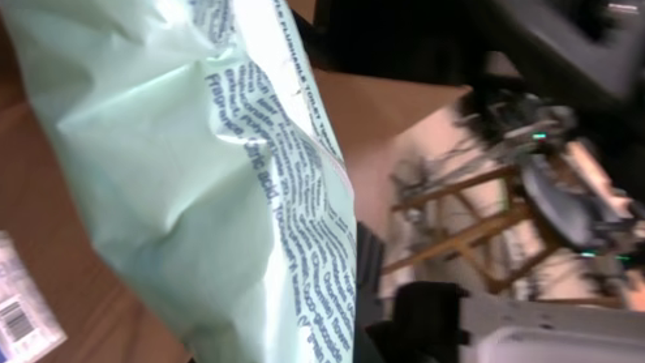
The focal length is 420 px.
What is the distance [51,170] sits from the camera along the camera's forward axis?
36.2 centimetres

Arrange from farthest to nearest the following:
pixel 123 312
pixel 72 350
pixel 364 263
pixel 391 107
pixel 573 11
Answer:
pixel 391 107, pixel 364 263, pixel 123 312, pixel 72 350, pixel 573 11

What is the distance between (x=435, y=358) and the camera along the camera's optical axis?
1.260 ft

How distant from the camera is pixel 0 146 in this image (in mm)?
339

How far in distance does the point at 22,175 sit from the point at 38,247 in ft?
0.215

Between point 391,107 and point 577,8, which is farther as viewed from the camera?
point 391,107

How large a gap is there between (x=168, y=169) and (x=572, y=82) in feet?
0.309

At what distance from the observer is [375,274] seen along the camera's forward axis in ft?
1.987

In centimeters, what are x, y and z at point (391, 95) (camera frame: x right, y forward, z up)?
(14.5, 90.4, 18.2)

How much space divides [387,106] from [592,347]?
633 mm

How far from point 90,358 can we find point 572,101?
36.2cm

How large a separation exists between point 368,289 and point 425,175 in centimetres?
258.5

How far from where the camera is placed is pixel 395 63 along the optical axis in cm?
17.2

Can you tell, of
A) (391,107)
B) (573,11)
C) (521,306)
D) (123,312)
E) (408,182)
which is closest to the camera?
(573,11)

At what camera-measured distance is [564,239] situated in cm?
193.7

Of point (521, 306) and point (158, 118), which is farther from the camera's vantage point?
point (521, 306)

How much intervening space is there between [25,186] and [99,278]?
0.101 metres

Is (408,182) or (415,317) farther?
(408,182)

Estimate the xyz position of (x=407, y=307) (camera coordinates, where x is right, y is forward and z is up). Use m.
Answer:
(0.080, 0.417, -0.120)

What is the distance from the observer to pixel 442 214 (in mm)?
2720

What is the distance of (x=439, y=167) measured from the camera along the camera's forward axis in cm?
308.7

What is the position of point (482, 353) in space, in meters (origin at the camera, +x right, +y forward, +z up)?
(0.135, 0.374, -0.145)

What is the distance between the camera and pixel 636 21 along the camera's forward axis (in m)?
0.106
